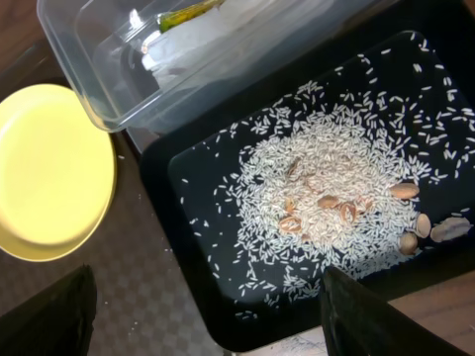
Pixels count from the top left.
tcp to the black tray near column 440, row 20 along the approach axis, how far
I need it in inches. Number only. 7.9
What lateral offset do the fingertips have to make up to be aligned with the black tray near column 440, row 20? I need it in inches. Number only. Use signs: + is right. 7.1
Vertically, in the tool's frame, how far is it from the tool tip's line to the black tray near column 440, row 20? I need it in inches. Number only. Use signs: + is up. 3.1
